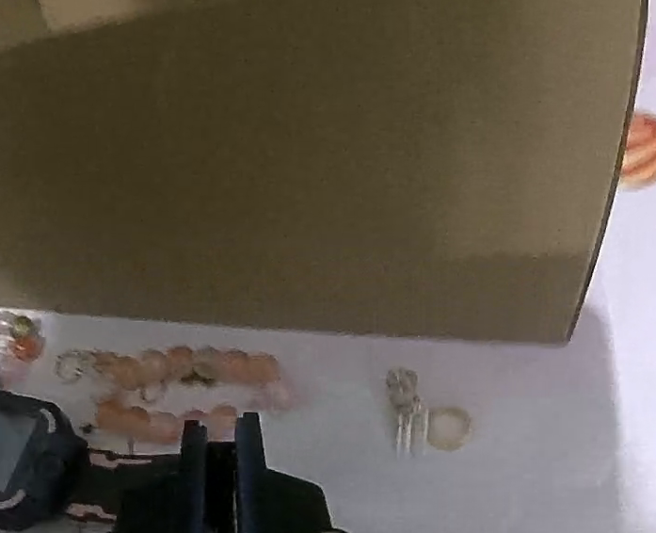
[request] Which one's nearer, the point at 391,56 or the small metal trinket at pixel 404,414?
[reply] The point at 391,56.
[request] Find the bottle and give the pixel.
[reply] Not in this picture.
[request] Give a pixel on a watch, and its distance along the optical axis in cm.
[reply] 7,461, 13.8 cm
